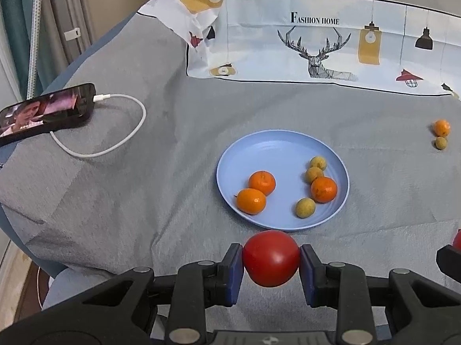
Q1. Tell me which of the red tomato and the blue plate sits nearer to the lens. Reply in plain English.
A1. That would be the red tomato.

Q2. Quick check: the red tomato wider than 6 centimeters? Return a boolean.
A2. False

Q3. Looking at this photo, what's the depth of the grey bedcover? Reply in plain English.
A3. About 33.3 centimeters from the camera.

